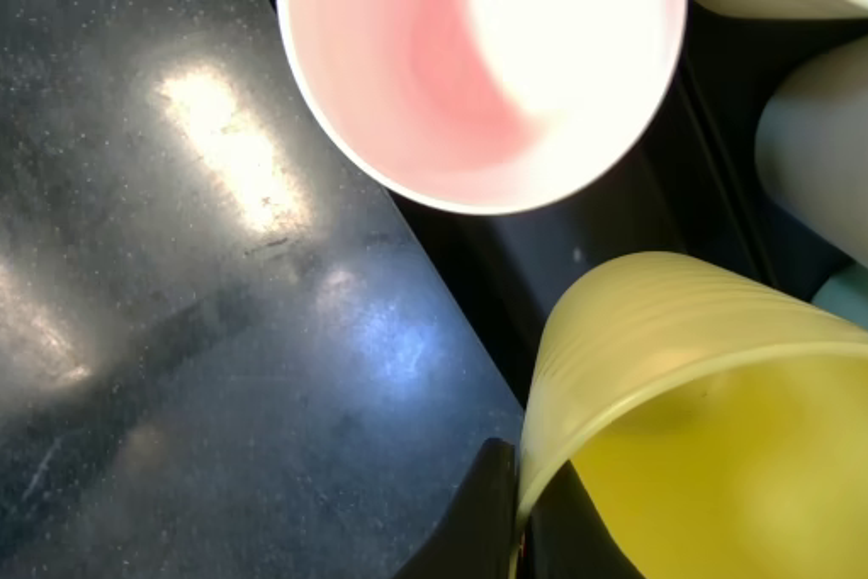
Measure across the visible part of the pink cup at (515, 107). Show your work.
Actual span ~ 6.6 cm
Opposite edges: (310, 107), (656, 107)
Span in the image = 656 - 310 = 346 px
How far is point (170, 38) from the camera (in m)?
0.180
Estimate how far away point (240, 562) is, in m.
0.244
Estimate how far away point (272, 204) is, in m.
0.198
